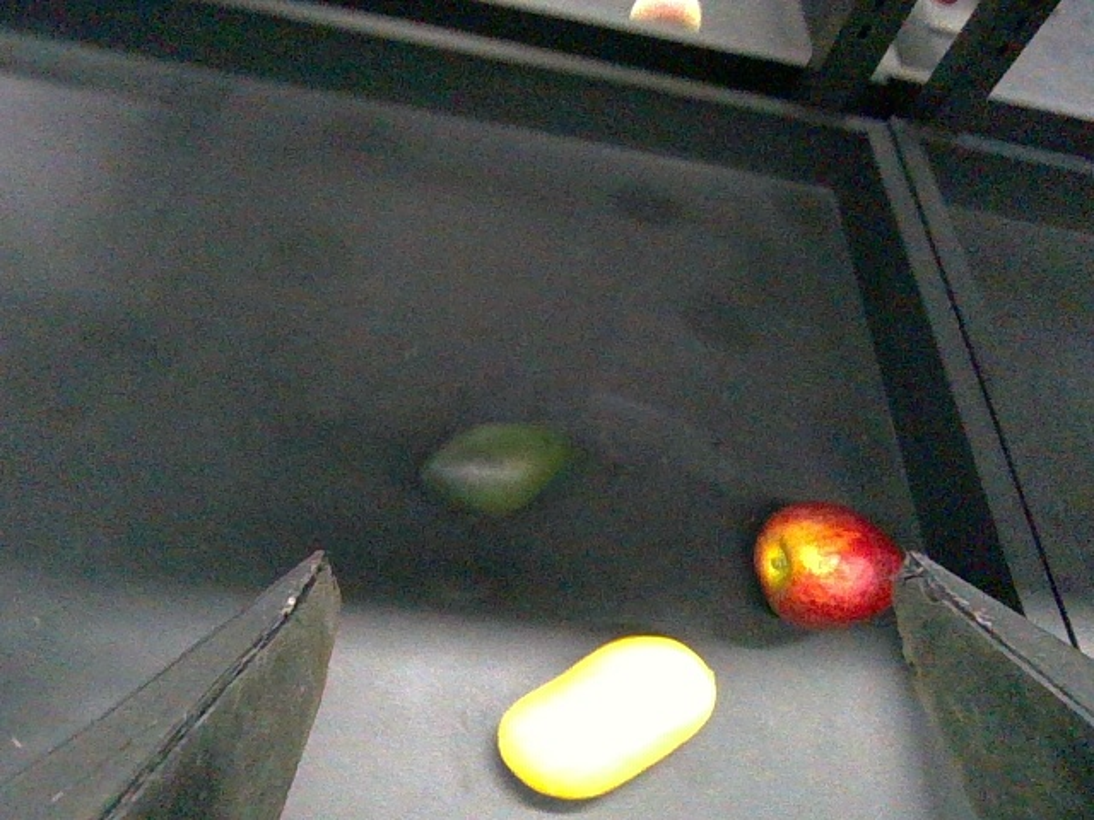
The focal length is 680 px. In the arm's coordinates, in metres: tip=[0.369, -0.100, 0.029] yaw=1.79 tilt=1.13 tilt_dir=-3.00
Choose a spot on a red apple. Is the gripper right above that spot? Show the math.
Red apple: pixel (826, 566)
Spot straight below the gripper: (457, 790)
Gap right in the image ≈ 0.193 m
Gap up in the image ≈ 0.112 m
Image right, in the arm's axes = (cos(yaw), sin(yaw)) = (cos(1.79), sin(1.79)) = (-0.217, 0.976)
Image up, in the arm's axes = (-sin(yaw), cos(yaw)) = (-0.976, -0.217)
Move = gap right × image right + gap up × image up = 0.193 × (-0.217, 0.976) + 0.112 × (-0.976, -0.217) = (-0.151, 0.164) m
Target = tip + move = (0.369, -0.100) + (-0.151, 0.164) = (0.218, 0.064) m
Length of the move = √((-0.151)² + 0.164²) = 0.223 m
Lined up (within 0.02 m)? 0.223 ≥ 0.02, so no
